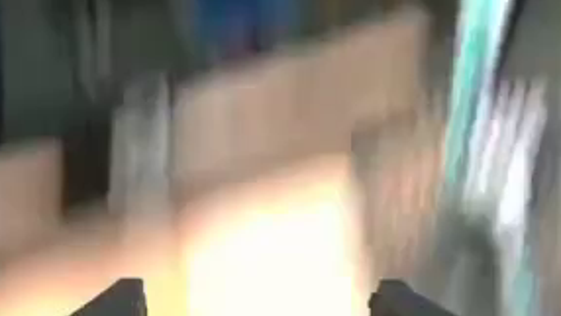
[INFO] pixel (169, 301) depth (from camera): 51 centimetres
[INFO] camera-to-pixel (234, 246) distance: 56 centimetres
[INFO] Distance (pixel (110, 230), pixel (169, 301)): 15 centimetres
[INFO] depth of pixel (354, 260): 50 centimetres
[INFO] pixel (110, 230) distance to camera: 63 centimetres
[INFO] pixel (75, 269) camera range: 58 centimetres
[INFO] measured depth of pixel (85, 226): 62 centimetres
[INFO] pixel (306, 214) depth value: 58 centimetres
